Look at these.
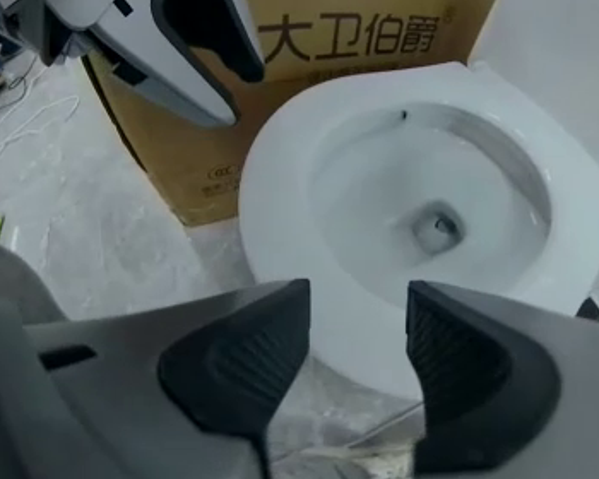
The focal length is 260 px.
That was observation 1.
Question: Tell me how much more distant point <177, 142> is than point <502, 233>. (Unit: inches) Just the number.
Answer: 3.0

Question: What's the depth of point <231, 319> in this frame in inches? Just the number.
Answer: 3.2

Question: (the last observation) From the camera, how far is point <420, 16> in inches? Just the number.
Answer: 11.7

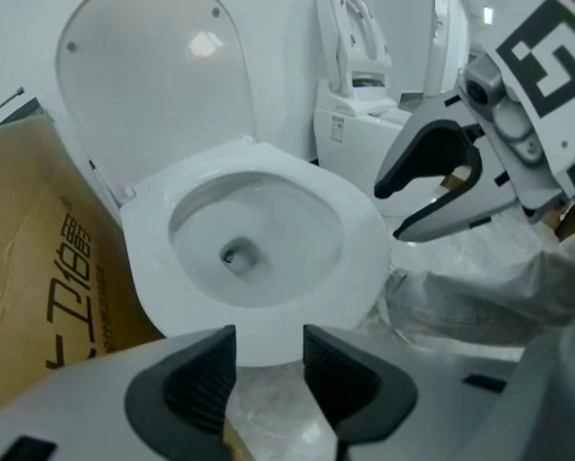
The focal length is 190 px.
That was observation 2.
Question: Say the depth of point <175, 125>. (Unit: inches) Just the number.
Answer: 12.3

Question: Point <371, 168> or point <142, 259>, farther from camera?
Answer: point <371, 168>

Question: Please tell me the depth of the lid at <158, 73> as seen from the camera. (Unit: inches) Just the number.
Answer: 9.5

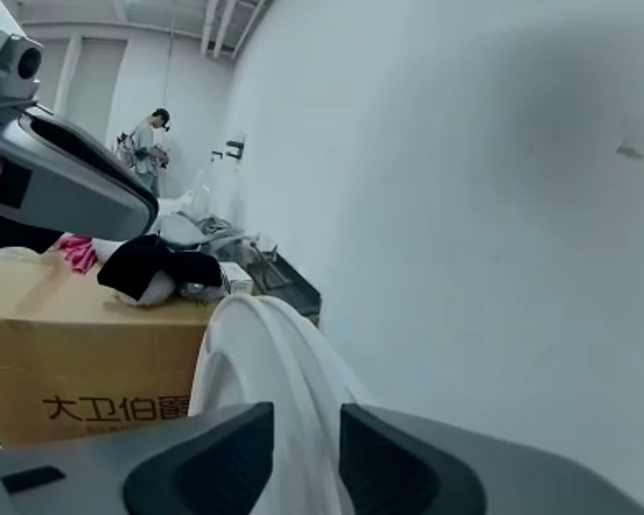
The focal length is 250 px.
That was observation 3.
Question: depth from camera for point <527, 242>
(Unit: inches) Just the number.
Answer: 8.6

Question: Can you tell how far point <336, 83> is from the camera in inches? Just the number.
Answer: 23.3

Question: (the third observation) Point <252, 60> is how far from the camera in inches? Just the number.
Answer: 70.3

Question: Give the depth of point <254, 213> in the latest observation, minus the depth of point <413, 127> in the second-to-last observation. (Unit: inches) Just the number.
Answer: 37.0

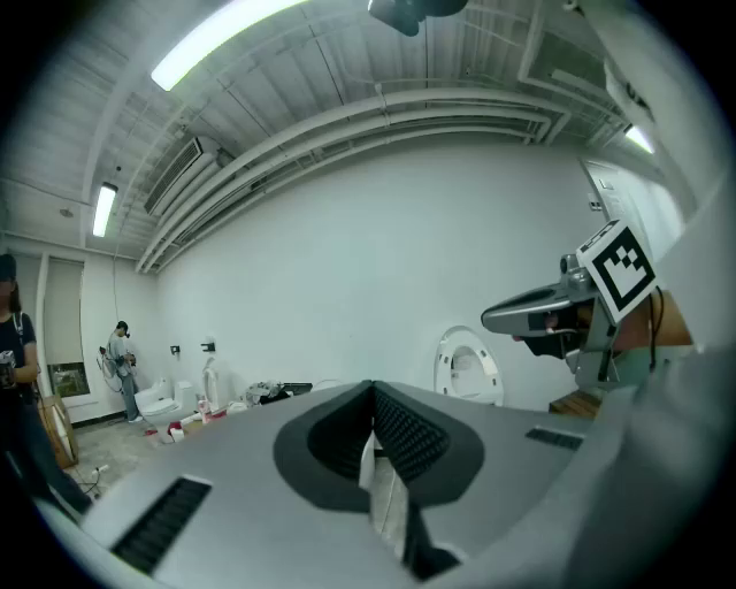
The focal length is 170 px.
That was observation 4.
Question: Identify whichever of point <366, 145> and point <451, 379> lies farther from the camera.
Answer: point <366, 145>

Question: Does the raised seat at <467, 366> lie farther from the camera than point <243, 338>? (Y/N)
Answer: N

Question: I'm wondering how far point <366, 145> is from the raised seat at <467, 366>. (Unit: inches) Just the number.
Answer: 69.3

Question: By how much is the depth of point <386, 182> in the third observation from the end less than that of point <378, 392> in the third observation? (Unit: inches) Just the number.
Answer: 7.5

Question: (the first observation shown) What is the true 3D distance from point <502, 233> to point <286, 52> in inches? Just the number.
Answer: 17.2

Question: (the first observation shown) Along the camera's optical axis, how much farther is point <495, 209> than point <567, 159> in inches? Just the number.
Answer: 5.3

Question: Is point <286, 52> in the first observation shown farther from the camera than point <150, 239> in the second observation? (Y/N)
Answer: Y

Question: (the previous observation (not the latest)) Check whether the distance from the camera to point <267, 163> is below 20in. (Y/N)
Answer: N

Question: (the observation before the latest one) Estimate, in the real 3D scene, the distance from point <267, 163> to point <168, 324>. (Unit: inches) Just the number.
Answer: 32.0

